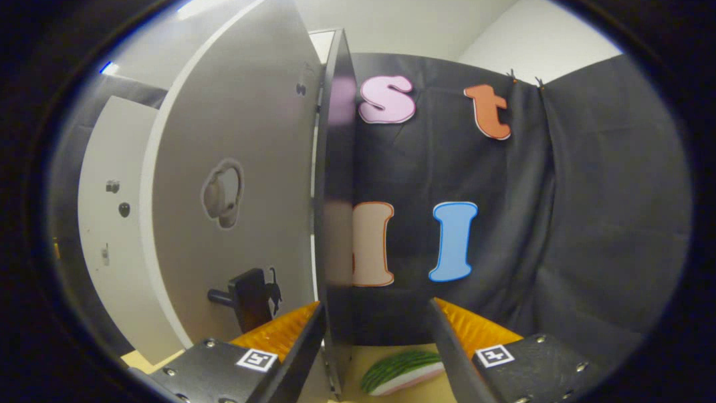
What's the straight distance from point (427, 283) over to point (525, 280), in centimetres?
Straight line: 44.1 cm.
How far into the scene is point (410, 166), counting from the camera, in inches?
Estimated at 25.4 in.
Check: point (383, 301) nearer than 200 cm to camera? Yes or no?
Yes.
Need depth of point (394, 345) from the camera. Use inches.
It's 25.9 in away.
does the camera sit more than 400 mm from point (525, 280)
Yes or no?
Yes.
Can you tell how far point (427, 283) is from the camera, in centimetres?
I'd estimate 64.9 cm.
